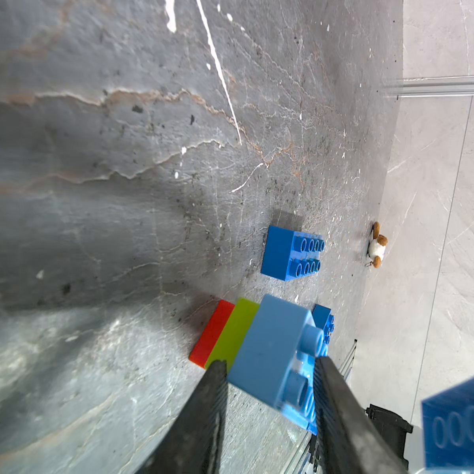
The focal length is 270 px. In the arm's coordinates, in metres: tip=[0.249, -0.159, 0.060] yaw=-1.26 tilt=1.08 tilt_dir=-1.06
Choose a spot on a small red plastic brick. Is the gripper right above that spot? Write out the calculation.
Small red plastic brick: at (222, 305)
Going straight down, the gripper lands at: (270, 376)
Error right in the image ~ 0.030 m, after correcting for the viewing angle (in raw pixels, the point is left of the landing spot)
Error up in the image ~ -0.003 m
Image right, in the arm's axes = (cos(yaw), sin(yaw)) = (cos(-1.26), sin(-1.26)) = (0.306, -0.952)
Image up, in the arm's axes = (-sin(yaw), cos(yaw)) = (0.952, 0.306)
Move = error right * image right + error up * image up = 0.030 * (0.306, -0.952) + (-0.003) * (0.952, 0.306) = (0.006, -0.029) m
Goal = tip + move = (0.249, -0.159) + (0.006, -0.029) = (0.255, -0.188) m
Length of the move = sqrt(0.006**2 + (-0.029)**2) = 0.030 m
Lined up (within 0.02 m)? 0.030 >= 0.02, so no
